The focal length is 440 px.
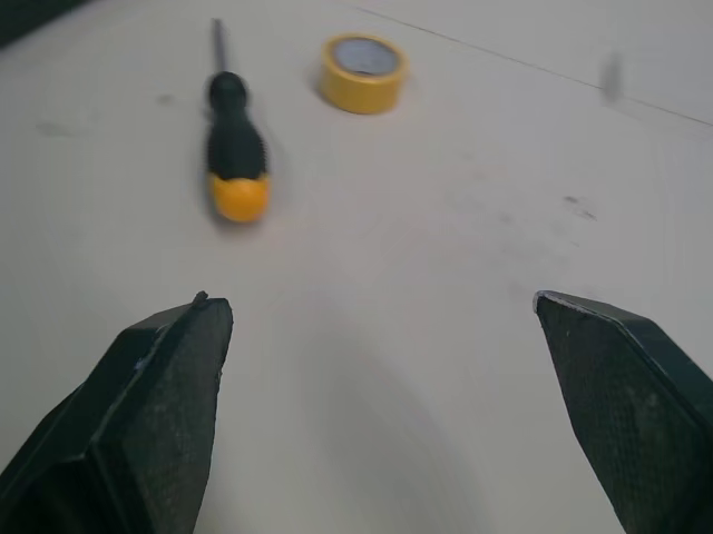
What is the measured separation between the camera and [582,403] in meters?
0.082

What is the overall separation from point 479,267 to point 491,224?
30 millimetres

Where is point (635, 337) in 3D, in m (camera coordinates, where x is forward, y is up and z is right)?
(0.068, -0.012, 0.044)

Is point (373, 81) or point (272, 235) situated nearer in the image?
point (272, 235)

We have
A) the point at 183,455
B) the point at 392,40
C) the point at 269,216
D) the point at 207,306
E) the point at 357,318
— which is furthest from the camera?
the point at 392,40

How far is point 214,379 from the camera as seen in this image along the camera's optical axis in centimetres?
8.9

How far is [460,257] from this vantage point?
0.195 meters

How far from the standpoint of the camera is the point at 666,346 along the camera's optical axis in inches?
2.61

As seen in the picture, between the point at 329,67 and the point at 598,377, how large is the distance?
0.206 m

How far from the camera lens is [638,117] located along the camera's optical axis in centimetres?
28.2

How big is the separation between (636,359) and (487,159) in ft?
0.617

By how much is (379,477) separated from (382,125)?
0.180 meters

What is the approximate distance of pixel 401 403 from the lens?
0.465 feet

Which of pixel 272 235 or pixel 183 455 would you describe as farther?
pixel 272 235

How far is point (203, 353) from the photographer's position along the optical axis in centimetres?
8.2

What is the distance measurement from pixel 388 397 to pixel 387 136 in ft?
0.480

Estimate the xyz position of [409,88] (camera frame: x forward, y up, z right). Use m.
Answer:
(0.264, 0.106, 0.031)

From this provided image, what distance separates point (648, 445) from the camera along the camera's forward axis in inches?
2.49

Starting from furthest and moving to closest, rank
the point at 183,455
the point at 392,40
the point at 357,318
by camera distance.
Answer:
1. the point at 392,40
2. the point at 357,318
3. the point at 183,455

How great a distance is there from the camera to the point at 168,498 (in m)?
0.063

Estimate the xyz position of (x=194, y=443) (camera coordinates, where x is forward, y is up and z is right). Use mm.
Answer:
(74, -30, -27)

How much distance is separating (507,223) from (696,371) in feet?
0.514

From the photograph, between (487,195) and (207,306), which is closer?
(207,306)
